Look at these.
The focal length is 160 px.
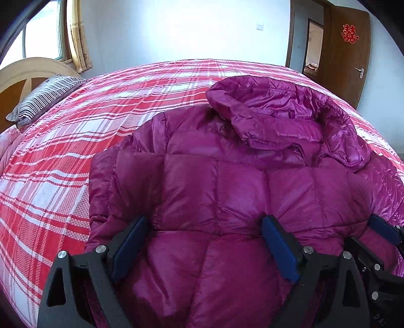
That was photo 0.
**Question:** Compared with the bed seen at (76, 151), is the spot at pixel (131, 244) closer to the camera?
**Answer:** Yes

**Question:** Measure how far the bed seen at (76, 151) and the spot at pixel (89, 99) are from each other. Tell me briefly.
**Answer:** Around 35.4 cm, point to point.

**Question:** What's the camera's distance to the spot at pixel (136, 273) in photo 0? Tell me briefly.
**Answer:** About 8.0 cm.

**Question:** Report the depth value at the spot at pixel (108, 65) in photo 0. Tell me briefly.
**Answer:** I'd estimate 145.0 cm.

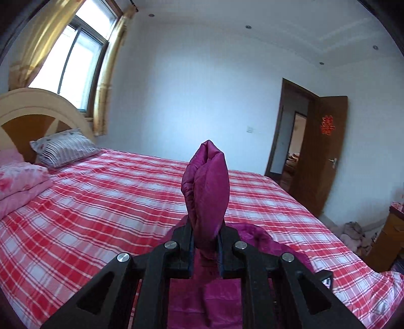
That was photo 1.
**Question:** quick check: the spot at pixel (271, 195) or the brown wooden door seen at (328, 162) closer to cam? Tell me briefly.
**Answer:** Going with the spot at pixel (271, 195).

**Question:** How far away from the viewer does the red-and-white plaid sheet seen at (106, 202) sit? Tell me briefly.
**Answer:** It's 53.7 cm away.

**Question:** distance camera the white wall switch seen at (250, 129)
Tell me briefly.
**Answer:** 226.4 cm from the camera.

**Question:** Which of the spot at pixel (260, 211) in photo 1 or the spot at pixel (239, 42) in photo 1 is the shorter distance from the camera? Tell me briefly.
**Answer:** It's the spot at pixel (260, 211) in photo 1.

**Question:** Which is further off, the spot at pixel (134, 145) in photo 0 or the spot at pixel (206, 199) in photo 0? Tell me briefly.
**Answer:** The spot at pixel (134, 145) in photo 0 is the more distant one.

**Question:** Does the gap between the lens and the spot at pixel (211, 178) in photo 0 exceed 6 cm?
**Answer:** Yes

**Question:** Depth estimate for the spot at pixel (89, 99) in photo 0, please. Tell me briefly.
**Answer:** Depth: 39.8 cm.

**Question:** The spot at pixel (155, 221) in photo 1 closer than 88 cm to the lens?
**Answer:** Yes

